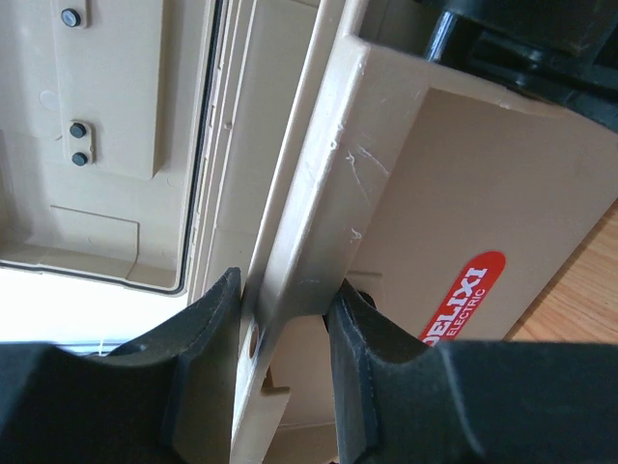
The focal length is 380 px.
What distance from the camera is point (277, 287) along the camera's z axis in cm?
11.1

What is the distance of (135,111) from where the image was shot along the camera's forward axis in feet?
1.000

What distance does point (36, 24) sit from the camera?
10.61 inches

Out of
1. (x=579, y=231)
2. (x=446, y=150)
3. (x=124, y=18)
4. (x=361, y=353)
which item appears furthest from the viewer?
(x=124, y=18)

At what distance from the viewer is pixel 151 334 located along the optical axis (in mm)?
83

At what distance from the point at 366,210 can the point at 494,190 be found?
6.7 centimetres

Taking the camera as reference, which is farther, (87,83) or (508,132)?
(87,83)

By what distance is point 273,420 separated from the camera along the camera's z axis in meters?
0.150

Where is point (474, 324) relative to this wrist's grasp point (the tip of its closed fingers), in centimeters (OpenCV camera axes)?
(9.7, 3.1, 5.1)

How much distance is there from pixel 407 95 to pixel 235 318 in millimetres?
78

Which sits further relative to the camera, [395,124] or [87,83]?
[87,83]

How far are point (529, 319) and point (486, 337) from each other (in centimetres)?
2.7

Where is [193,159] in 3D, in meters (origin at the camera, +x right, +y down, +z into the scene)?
(-0.098, -0.061, 0.326)

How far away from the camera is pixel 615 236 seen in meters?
0.179

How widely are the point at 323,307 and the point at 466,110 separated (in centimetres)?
7.3

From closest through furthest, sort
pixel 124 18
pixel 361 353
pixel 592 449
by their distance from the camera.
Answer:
1. pixel 592 449
2. pixel 361 353
3. pixel 124 18

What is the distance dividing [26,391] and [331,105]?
0.076 metres

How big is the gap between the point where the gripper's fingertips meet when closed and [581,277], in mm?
155

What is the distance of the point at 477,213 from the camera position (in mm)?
144

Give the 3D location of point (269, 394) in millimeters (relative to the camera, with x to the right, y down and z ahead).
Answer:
(-13, 61, 138)

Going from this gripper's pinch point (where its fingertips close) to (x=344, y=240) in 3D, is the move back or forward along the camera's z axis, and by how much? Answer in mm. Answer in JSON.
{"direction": "back", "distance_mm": 45}

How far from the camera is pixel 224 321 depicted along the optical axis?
0.327ft

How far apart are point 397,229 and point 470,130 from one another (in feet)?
0.131

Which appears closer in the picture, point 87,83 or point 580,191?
point 580,191

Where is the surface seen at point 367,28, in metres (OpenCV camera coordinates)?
(0.014, -0.047, 0.086)

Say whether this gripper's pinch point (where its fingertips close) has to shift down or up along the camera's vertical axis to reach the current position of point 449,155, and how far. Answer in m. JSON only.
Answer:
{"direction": "up", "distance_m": 0.043}

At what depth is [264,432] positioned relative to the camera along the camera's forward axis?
15.5 centimetres
